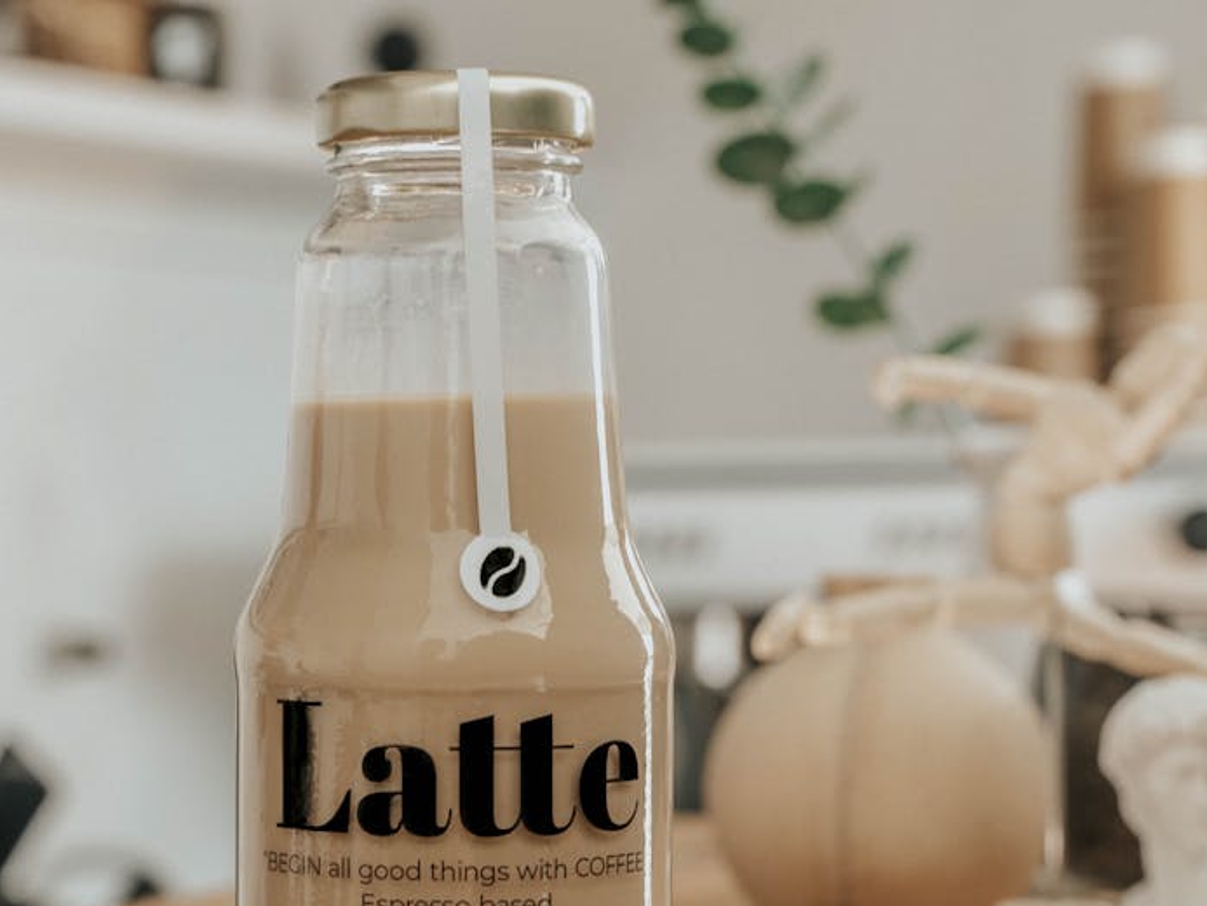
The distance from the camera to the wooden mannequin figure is 0.908 m.
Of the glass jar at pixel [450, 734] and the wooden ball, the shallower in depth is the glass jar.
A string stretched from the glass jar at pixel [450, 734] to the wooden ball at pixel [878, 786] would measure 0.371 m.
